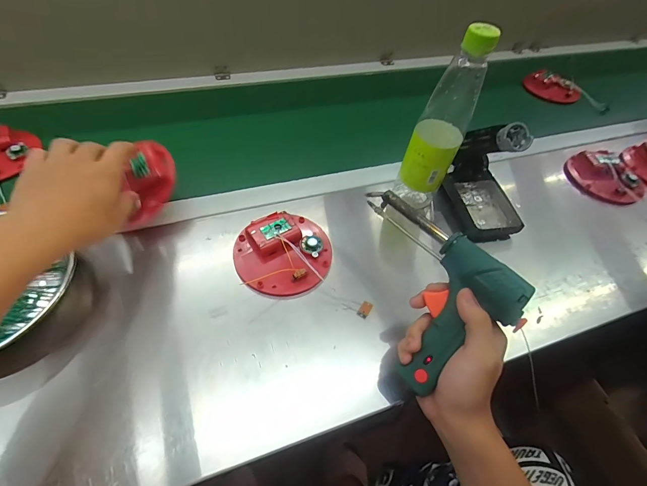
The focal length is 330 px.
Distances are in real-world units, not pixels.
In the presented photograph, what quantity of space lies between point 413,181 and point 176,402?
15.04 inches

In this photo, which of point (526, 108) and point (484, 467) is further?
point (526, 108)

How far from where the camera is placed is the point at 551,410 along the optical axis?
766 millimetres

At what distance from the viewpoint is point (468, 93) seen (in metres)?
0.380

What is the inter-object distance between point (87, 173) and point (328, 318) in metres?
0.290

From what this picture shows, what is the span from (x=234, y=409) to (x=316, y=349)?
9.9 cm

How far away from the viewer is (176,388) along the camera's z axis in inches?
12.48

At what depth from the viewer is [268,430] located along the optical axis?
1.046ft

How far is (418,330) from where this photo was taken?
31.9cm

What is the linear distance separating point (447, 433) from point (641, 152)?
0.712m

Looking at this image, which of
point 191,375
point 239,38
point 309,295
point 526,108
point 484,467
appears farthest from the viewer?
point 526,108

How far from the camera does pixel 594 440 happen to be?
729 mm

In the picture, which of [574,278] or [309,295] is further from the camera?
[574,278]

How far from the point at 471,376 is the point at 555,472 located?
0.238 m

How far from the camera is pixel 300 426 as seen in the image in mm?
324

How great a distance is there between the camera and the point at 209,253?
1.393 feet

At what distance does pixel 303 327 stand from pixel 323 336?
2.4 centimetres

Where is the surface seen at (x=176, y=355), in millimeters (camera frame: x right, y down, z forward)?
(-146, 112, 331)

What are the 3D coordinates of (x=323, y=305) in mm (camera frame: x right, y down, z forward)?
(0, 74, 395)

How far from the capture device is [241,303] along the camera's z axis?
0.381 m

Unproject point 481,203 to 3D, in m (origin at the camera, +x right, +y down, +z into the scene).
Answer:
(0.242, -0.061, 0.510)

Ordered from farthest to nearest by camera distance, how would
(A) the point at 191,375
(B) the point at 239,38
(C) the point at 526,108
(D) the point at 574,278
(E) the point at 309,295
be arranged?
(C) the point at 526,108 → (B) the point at 239,38 → (D) the point at 574,278 → (E) the point at 309,295 → (A) the point at 191,375

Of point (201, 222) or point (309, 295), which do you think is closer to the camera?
point (309, 295)
